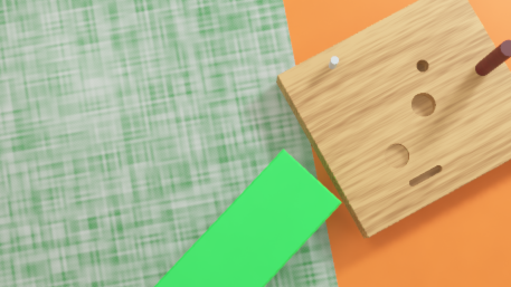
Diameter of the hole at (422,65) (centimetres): 1
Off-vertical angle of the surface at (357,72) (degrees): 90
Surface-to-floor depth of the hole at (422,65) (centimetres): 1
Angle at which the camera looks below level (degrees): 80
